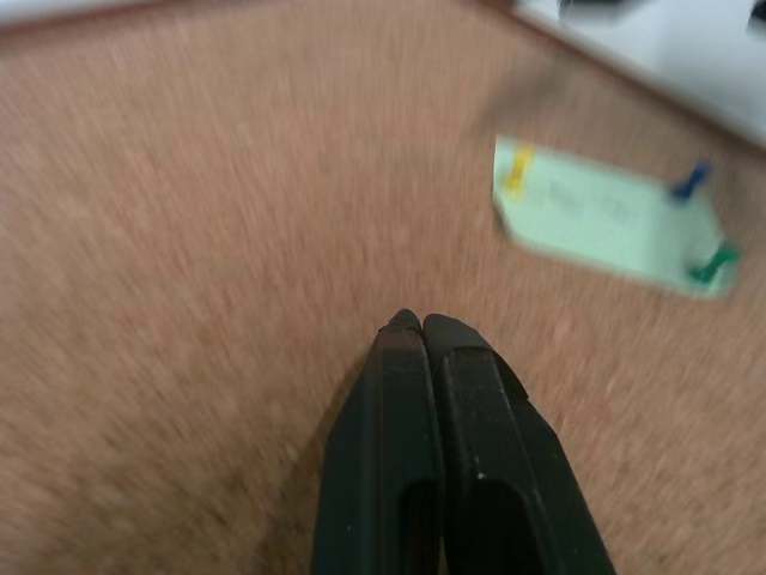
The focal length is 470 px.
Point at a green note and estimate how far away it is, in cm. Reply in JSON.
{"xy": [587, 212], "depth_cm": 15.0}
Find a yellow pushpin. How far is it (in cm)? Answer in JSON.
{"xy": [515, 179], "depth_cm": 15.4}
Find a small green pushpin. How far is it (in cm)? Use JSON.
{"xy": [727, 254], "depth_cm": 13.3}
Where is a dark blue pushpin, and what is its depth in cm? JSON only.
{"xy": [682, 192], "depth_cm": 16.1}
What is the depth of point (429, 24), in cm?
21.4
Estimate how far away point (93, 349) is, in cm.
9.5
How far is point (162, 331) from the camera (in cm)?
10.0
